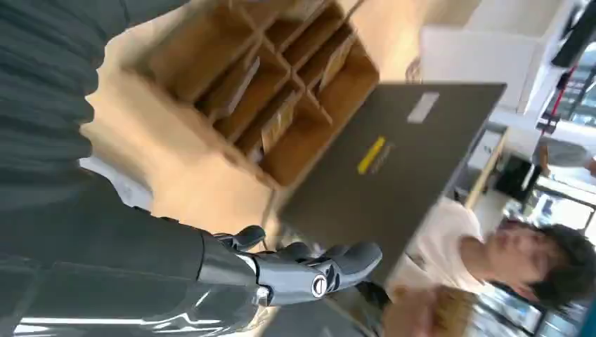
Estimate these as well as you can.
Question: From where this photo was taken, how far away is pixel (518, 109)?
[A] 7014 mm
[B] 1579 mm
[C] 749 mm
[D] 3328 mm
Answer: [C]

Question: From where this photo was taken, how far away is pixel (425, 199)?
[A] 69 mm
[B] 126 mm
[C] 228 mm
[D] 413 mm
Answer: [D]

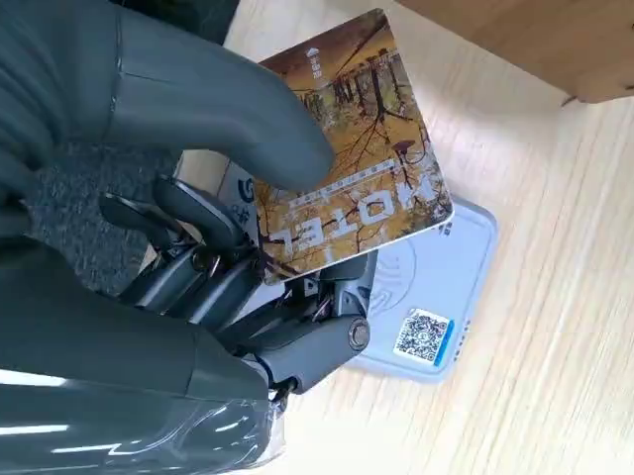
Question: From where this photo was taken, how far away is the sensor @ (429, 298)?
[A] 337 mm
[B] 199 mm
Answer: [B]

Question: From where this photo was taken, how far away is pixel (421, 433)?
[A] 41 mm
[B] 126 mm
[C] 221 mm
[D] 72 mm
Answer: [C]

